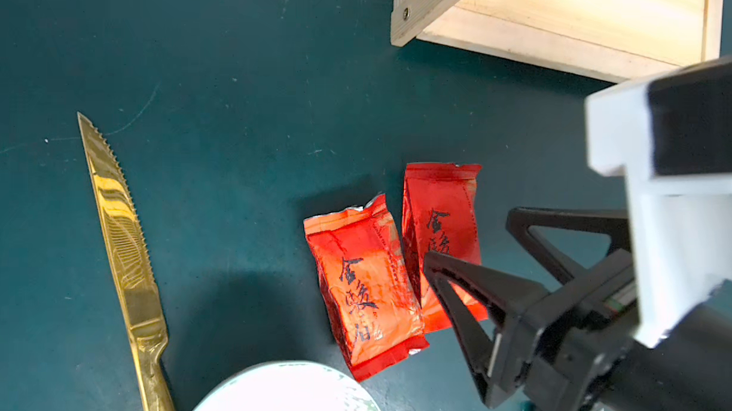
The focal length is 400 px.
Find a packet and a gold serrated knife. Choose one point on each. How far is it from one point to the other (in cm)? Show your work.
Packet: at (352, 238), depth ≈ 23.7 cm
Gold serrated knife: at (137, 288), depth ≈ 21.6 cm
Difference in the image plane ≈ 11.9 cm
Depth difference = 23.7 - 21.6 = 2.1 cm
Total distance = √(difference in the image plane² + depth difference²) = √(11.9² + 2.1²) = 12.1 cm
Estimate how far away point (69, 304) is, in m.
0.207
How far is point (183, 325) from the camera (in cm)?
22.6
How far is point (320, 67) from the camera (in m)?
0.246
